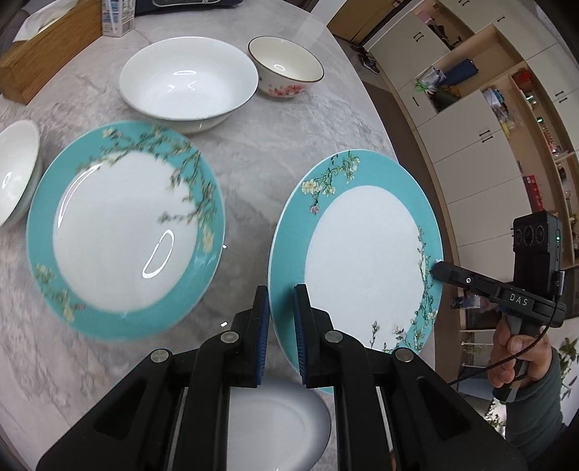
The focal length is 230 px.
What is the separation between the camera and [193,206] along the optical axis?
0.21m

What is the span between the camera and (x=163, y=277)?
0.600 ft

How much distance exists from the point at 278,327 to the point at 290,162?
0.685ft

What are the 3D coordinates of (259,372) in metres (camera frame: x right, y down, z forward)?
(-0.009, 0.044, 0.065)

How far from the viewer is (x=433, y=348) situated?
1.087 feet

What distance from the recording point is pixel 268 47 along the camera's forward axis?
0.27 metres

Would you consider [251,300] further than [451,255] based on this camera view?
No

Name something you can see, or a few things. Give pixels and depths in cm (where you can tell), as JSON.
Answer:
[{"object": "milk carton", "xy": [117, 13]}, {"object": "marble table", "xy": [282, 143], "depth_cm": 27.3}, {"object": "wooden tissue box", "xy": [40, 58]}, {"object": "large white bowl", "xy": [188, 81], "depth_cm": 23.4}, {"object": "small white dish", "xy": [277, 423], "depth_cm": 18.4}, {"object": "teal-rimmed flowered plate", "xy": [363, 251], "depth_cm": 16.0}]

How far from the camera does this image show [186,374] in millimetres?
59

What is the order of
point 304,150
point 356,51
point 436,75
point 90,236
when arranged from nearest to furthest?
point 90,236, point 304,150, point 436,75, point 356,51

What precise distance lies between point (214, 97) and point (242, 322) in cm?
27.6

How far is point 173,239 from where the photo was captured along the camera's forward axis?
0.19 metres

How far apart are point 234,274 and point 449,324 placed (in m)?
2.21

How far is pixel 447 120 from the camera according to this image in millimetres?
1662

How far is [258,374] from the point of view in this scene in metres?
0.06

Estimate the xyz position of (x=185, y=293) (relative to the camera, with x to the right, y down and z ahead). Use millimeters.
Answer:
(-90, 50, 181)

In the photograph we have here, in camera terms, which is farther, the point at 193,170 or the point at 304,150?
the point at 304,150

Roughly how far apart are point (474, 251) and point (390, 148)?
6.716ft
